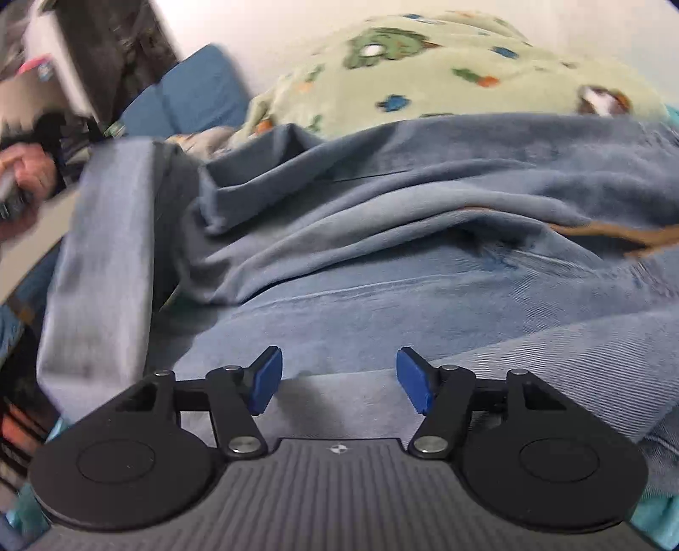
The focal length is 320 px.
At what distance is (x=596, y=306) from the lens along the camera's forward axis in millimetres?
134

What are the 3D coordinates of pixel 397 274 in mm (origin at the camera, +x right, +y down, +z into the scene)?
(38, -1, 212)

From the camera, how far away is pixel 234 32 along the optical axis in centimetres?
89.6

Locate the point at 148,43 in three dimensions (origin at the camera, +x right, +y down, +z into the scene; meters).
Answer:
(-0.951, -1.153, 1.019)

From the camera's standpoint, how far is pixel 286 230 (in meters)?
0.29

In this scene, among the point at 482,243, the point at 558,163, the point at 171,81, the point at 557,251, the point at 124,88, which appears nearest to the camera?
the point at 557,251

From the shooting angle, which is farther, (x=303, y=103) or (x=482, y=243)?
(x=303, y=103)

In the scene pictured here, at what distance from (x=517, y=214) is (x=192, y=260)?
0.29 m

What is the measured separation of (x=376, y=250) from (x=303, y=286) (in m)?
0.06

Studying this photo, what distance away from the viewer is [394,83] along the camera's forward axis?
0.47 m

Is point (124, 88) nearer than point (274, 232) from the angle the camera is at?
No

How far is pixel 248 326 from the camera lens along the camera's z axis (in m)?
0.22

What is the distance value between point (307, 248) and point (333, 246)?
0.069 feet

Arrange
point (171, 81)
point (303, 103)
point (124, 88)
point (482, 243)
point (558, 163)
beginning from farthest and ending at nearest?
point (124, 88), point (171, 81), point (303, 103), point (558, 163), point (482, 243)

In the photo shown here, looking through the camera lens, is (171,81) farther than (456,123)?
Yes

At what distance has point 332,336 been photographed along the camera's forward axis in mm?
191

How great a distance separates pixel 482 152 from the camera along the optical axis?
287 mm

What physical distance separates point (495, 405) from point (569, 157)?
0.29 meters

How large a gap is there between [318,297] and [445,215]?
102mm

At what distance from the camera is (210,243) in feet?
1.02

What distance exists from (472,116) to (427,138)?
0.06 m

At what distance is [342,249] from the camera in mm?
231

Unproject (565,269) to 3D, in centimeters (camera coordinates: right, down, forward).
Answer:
(13.6, -0.4, 15.6)
